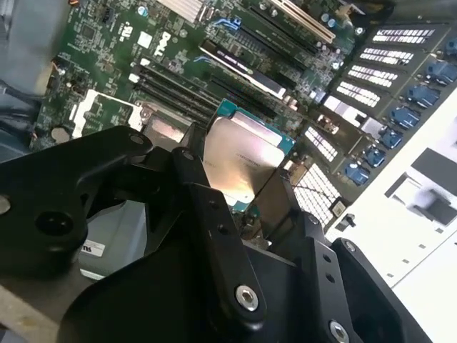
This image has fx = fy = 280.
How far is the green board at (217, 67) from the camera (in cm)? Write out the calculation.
True size: about 32.8 cm
Opposite edges: (52, 75), (341, 62)
Size in the image = sqrt((341 - 52)^2 + (75 - 62)^2) = 289 px
Distance = focal length * true size / size in the image = 280 * 32.8 / 289 = 31.8 cm
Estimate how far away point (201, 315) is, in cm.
6.3
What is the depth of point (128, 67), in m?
0.31
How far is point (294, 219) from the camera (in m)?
0.12
